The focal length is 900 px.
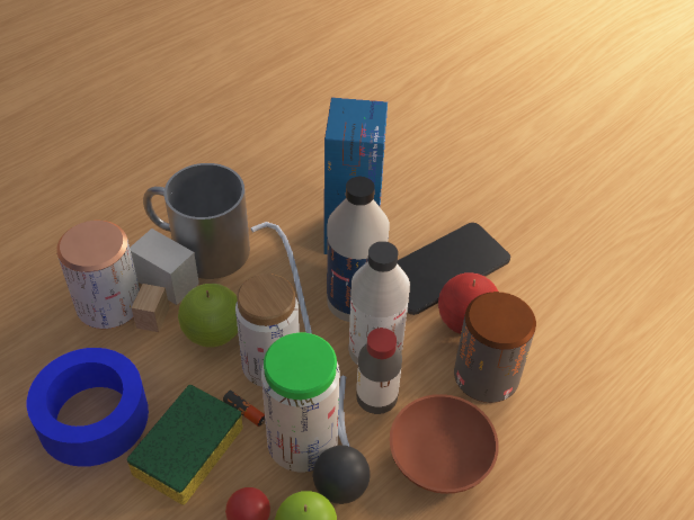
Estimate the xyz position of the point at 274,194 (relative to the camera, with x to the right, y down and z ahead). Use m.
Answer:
(-0.095, -0.087, 1.188)

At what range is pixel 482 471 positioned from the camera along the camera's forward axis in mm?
915

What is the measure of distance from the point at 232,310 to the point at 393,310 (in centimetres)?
18.5

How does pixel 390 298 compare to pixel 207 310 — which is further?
pixel 207 310

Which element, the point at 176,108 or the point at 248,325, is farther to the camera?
the point at 176,108

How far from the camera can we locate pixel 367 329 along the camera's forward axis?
3.129ft

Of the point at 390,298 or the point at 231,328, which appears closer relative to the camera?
the point at 390,298

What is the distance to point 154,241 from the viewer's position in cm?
105.3

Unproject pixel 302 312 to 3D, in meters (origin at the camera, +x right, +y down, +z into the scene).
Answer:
(-0.052, 0.061, 1.055)

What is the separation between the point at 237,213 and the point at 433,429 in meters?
0.33

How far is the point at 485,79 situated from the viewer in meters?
1.36

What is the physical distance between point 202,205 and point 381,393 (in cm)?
34.6

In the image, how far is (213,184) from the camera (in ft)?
3.59

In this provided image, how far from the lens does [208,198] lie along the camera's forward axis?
1.11 metres

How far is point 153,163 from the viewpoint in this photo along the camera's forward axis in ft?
4.00

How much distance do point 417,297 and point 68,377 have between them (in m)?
0.40

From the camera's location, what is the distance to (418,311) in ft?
3.47
